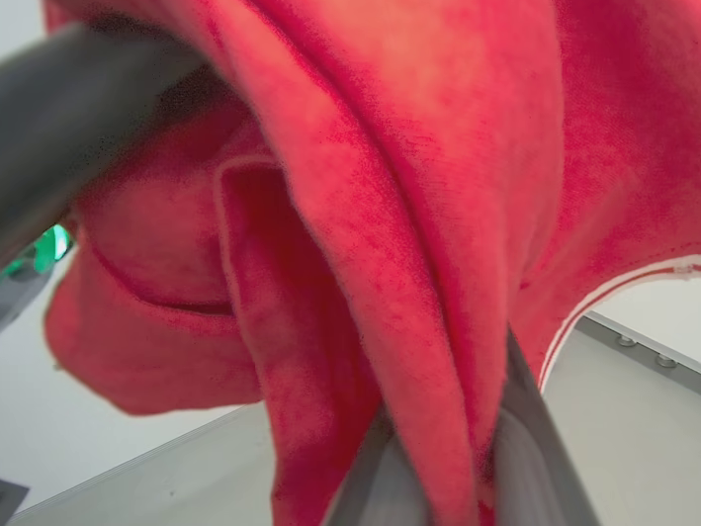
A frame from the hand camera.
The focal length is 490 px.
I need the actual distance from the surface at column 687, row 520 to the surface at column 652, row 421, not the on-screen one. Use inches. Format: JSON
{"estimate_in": 6.9}

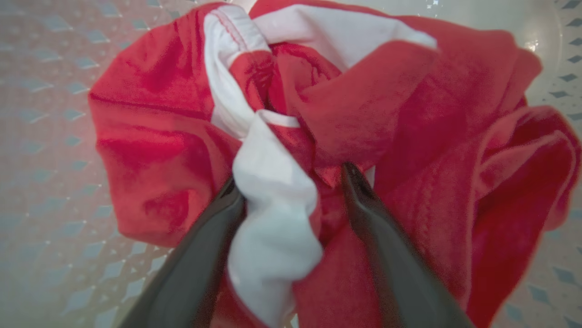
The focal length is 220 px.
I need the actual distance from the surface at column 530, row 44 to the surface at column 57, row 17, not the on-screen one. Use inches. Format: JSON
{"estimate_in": 13.6}

